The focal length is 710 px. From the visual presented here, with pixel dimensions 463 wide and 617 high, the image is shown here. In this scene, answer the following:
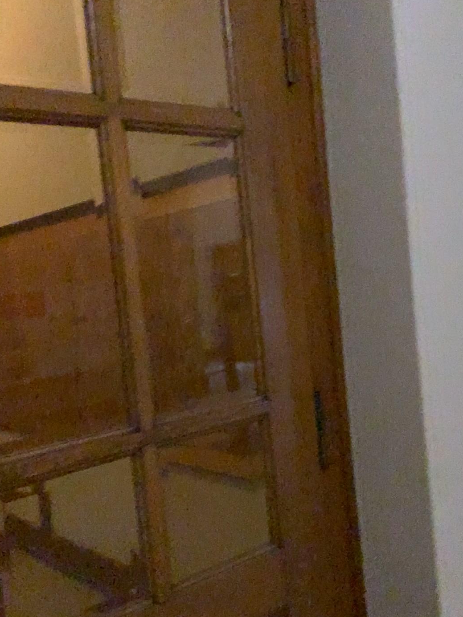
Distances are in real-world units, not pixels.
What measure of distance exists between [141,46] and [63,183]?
45.6 inches

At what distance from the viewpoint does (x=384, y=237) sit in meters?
1.80

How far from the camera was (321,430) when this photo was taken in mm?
1913

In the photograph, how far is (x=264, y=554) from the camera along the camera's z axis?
5.79ft

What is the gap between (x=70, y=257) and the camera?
13.4 ft

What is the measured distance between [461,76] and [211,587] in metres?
1.48

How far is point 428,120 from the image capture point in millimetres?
1831

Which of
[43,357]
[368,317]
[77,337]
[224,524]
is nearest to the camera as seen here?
[368,317]

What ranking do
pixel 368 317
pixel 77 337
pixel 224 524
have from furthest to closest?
pixel 77 337, pixel 224 524, pixel 368 317

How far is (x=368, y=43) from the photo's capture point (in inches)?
70.2

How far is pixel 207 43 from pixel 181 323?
1.23 meters

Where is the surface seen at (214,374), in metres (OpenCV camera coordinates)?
(-0.08, 0.29, 3.13)

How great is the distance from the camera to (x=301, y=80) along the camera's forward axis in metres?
1.90

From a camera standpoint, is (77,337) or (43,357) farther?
(43,357)

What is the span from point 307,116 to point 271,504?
102 cm

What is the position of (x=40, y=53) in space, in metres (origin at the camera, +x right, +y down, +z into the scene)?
(-1.11, -1.49, 4.19)

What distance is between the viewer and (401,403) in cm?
181

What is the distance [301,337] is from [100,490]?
2.78 meters

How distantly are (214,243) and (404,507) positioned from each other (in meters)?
1.55

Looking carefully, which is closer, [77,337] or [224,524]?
[224,524]

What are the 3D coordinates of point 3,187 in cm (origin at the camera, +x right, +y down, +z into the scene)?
(-151, -81, 475)

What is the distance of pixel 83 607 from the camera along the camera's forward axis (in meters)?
3.92
